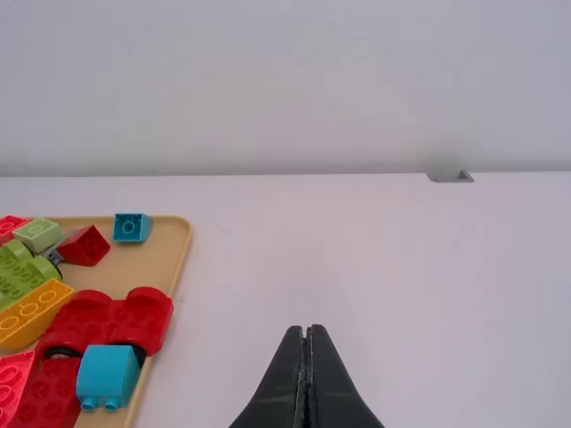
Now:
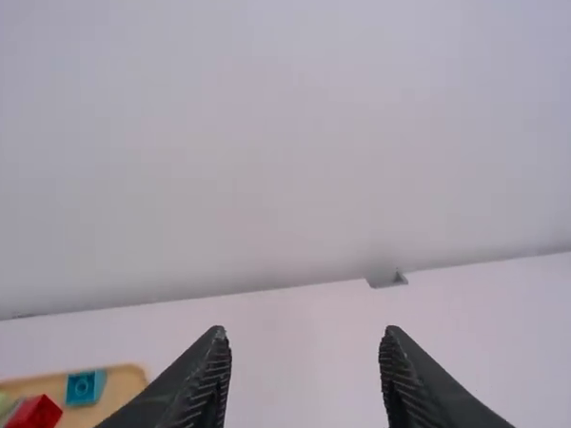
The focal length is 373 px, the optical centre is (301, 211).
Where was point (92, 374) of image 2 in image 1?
[139, 216]
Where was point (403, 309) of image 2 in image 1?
[468, 203]
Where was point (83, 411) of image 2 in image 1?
[129, 249]
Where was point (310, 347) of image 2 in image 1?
[363, 224]
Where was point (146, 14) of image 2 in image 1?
out of view
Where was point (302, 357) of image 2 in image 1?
[353, 230]
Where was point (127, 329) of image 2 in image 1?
[173, 192]
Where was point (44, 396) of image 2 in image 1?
[93, 226]
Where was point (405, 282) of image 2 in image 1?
[470, 179]
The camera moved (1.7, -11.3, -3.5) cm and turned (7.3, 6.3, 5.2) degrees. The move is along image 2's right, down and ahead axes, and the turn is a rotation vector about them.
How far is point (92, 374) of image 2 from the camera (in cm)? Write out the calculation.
Same point in image 1: (139, 216)
Lens distortion: small
With the camera's turn undone = (139, 216) rotated by (-7.3, -6.3, -5.2) degrees = (89, 283)
Shift in y = 283 − 374 = -91 px
Pixels from centre = 283 − 211 = 72 px
Depth = (focal length × move down − pixels from centre × move ahead) ÷ shift = (373 × (-11.3) − 72 × (-3.5)) ÷ (-91) = (-4214.9 − (-252)) ÷ (-91) = -3962.9 ÷ (-91) = 43.5 cm
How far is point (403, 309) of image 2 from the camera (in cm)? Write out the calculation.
Same point in image 1: (468, 203)
Lens distortion: small
With the camera's turn undone = (468, 203) rotated by (-7.3, -6.3, -5.2) degrees = (422, 237)
Shift in y = 237 − 309 = -72 px
Pixels from centre = 237 − 211 = 26 px
Depth = (focal length × move down − pixels from centre × move ahead) ÷ shift = (373 × (-11.3) − 26 × (-3.5)) ÷ (-72) = (-4214.9 − (-91)) ÷ (-72) = -4123.9 ÷ (-72) = 57.3 cm
